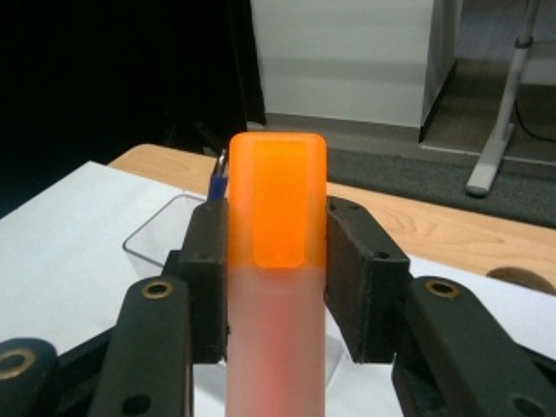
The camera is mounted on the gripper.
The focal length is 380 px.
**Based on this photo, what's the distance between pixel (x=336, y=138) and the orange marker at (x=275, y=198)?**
1.71 metres.

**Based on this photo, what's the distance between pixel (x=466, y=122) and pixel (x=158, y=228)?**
1.74 metres.

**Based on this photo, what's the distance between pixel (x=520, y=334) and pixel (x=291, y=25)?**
1.54 metres.

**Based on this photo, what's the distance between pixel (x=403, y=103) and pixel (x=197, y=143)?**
0.85 metres.

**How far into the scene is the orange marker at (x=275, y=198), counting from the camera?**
0.09 metres.

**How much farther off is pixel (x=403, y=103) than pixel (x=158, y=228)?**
1.32 metres.

